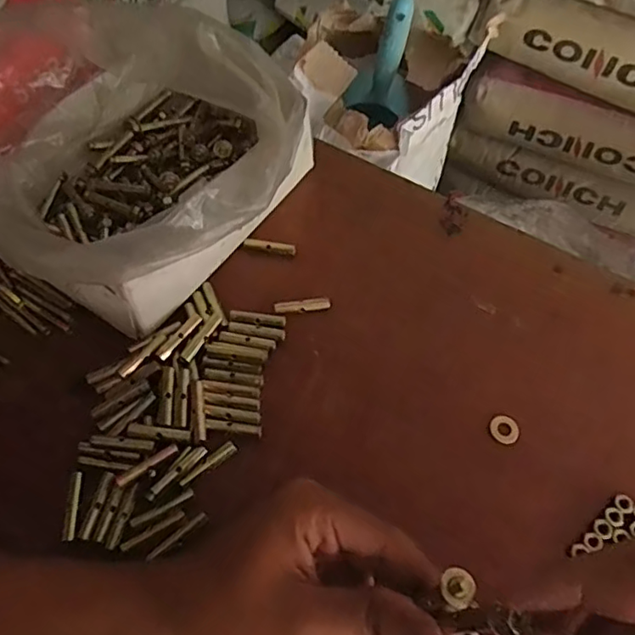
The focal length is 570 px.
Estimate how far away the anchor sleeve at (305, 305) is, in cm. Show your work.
Edges: (273, 310), (331, 303)
Real size ~ 3.8 cm
Size in pixels = sqrt((331 - 273)**2 + (310 - 303)**2) = 58 px
Distance from the camera = focal length * real size / size in pixels = 570 * 3.8 / 58 = 37.3 cm
